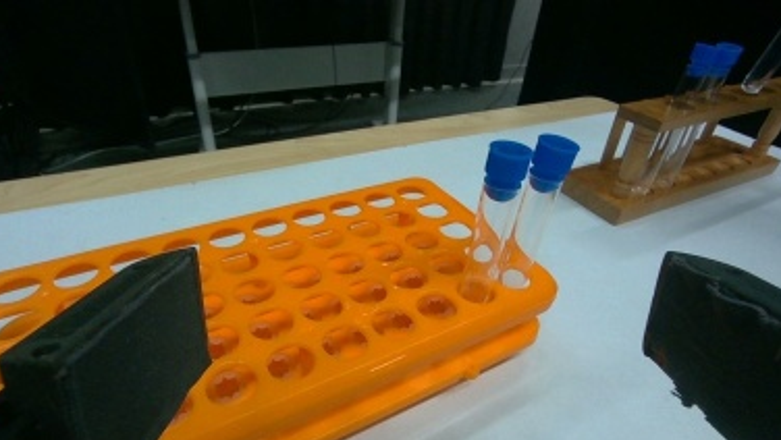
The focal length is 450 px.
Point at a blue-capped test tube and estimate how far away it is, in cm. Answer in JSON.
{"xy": [509, 156], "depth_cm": 16.3}
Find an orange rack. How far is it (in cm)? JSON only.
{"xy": [347, 333], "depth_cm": 18.5}
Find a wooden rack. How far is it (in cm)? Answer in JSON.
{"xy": [725, 162], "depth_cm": 42.7}
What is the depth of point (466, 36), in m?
2.432
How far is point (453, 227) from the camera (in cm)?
28.9
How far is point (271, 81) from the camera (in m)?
1.676
